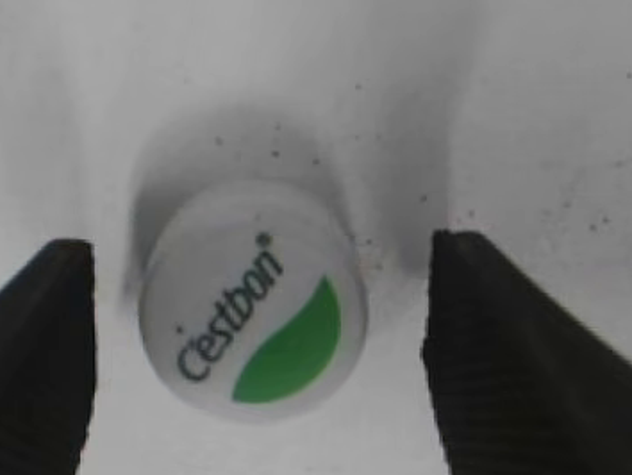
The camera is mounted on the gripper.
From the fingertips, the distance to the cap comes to 0.4 inches.
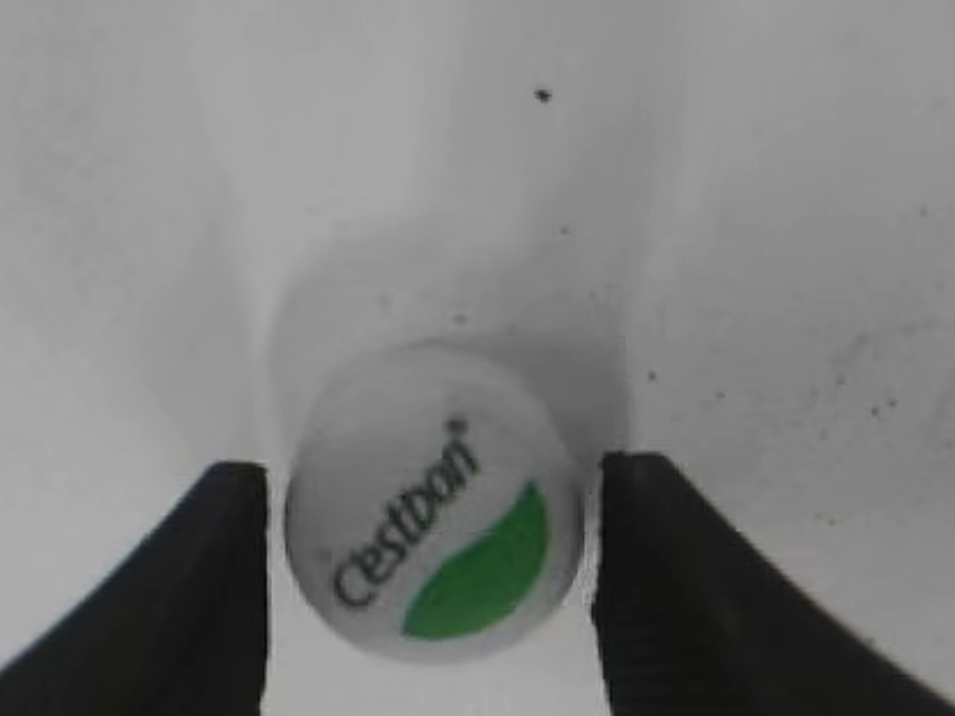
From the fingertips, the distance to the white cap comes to 0.5 inches.
